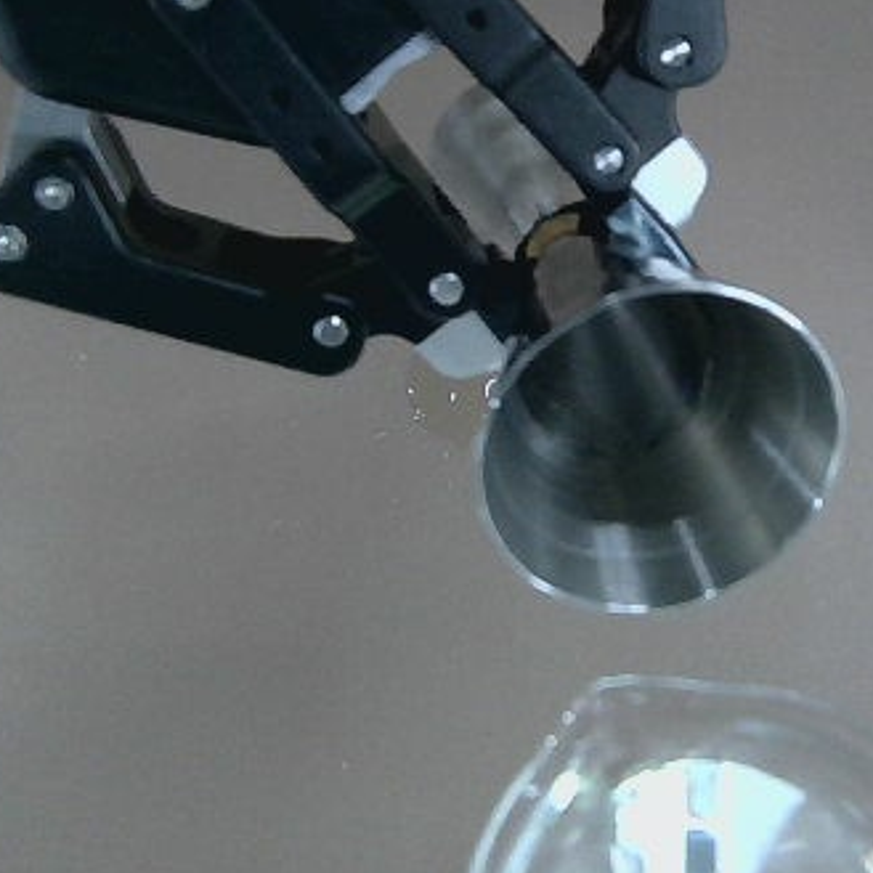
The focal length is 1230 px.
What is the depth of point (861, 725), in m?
0.418
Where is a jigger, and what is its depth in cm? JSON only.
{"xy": [664, 431], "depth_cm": 18.1}
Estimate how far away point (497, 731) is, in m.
0.401
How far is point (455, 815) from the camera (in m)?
0.401
